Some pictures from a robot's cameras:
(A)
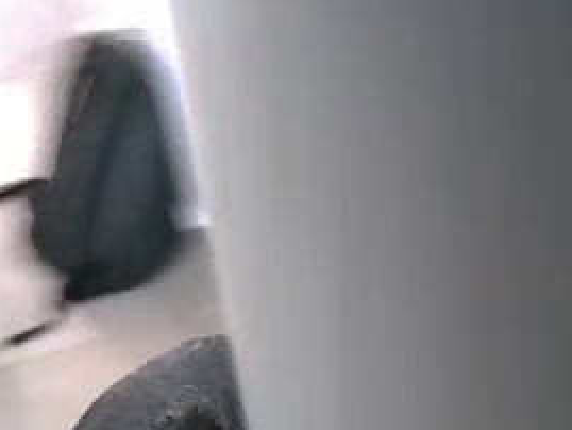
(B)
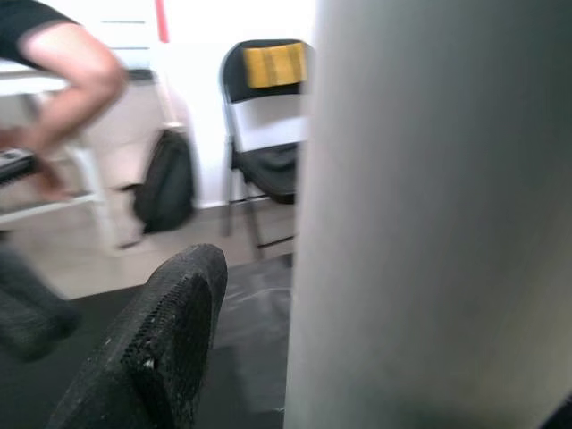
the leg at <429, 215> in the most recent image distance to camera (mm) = 48
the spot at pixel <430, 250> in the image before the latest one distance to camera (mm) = 48
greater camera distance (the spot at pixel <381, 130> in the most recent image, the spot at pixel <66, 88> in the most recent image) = spot at pixel <66, 88> in the most recent image
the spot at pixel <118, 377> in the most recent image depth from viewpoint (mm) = 57
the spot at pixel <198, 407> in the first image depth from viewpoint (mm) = 78
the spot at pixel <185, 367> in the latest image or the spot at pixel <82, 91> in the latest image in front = spot at pixel <185, 367> in the latest image
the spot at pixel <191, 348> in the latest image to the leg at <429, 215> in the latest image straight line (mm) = 51
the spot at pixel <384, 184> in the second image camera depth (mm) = 50
